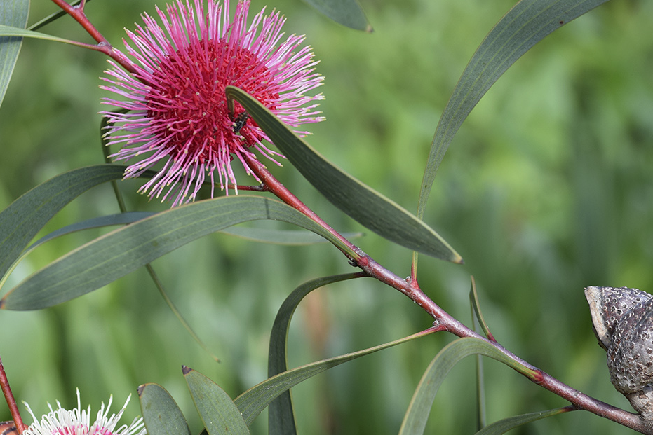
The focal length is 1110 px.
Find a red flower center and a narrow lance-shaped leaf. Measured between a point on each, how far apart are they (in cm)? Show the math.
Red flower center: pixel (205, 99), depth ≈ 26.1 cm
Narrow lance-shaped leaf: pixel (143, 246), depth ≈ 23.3 cm
Difference across the image ≈ 3.6 cm
Depth difference = 26.1 - 23.3 = 2.8 cm
Total distance = √(difference across the image² + depth difference²) = √(3.6² + 2.8²) = 4.6 cm
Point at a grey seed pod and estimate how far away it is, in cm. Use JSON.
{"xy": [637, 334], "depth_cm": 24.5}
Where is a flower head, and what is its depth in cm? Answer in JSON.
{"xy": [197, 97], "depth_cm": 26.2}
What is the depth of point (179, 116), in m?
0.264
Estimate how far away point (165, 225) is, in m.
0.231
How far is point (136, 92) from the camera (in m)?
0.269
